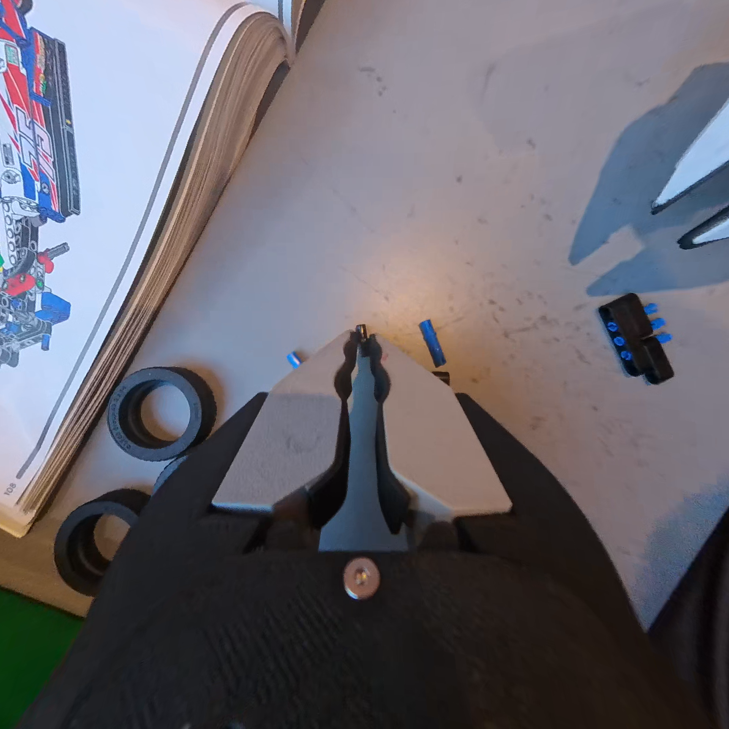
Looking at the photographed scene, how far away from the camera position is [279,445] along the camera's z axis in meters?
0.078

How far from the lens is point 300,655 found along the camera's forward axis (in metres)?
0.042

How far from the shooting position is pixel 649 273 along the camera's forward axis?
161 millimetres

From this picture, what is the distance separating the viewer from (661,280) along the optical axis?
161mm

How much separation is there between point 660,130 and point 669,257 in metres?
0.068

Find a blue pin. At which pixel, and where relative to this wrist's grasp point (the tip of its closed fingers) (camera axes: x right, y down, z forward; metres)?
[432,342], offset (0.034, 0.004, 0.000)

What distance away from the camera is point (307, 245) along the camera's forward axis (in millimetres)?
155

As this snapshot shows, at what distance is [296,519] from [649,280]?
0.205m

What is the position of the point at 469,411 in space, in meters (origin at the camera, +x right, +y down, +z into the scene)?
(0.030, 0.014, 0.088)

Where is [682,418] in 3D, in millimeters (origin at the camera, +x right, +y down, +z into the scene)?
(166, 28, 160)

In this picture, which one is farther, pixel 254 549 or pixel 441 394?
pixel 441 394

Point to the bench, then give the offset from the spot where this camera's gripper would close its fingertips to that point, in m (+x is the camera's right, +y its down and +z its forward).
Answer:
[434,177], offset (0.036, -0.082, 0.006)

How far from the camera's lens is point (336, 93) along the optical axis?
15.7 centimetres

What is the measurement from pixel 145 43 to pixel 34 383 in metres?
0.146

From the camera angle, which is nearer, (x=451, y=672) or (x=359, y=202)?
(x=451, y=672)

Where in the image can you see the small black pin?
[361, 330]

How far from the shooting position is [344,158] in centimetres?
15.6

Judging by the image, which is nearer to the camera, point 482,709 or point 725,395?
point 482,709

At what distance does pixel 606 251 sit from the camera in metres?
0.160

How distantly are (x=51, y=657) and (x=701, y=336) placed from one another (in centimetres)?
33.6
